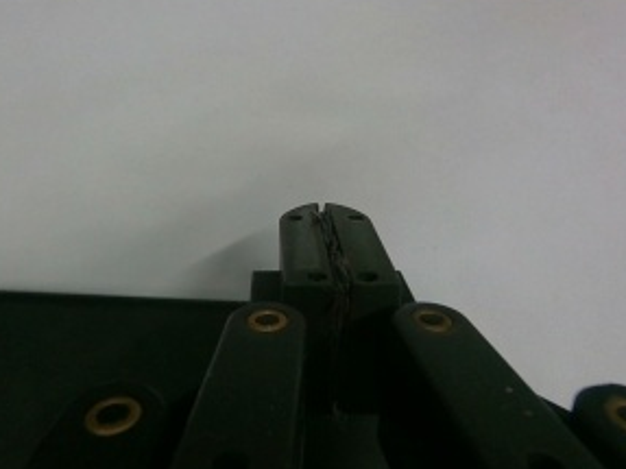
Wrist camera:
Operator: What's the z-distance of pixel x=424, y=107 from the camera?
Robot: 15.3 cm
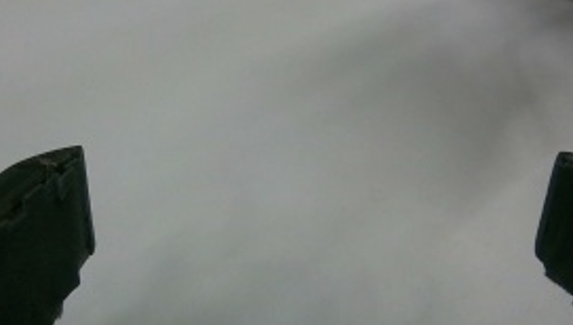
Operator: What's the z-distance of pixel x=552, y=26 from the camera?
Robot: 30.7 cm
